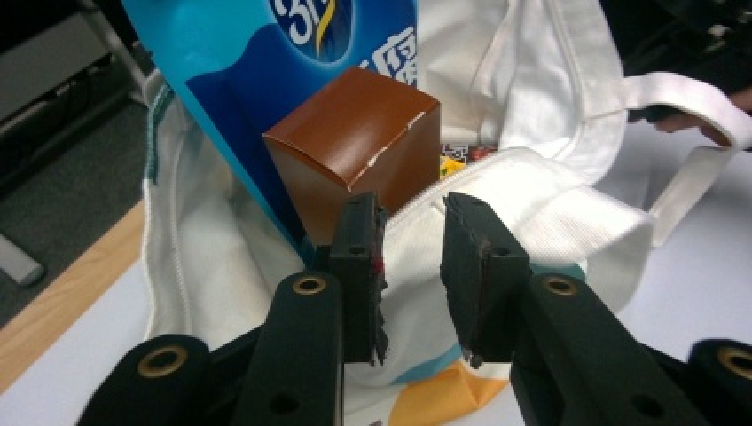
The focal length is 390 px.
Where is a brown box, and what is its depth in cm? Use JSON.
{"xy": [353, 144], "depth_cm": 14.9}
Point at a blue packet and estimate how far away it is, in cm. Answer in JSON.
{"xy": [247, 55], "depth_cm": 16.3}
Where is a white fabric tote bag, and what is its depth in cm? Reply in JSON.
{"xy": [520, 107], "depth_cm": 27.7}
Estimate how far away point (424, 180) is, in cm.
18.1
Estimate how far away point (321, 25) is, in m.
0.193
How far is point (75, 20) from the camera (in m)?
1.360
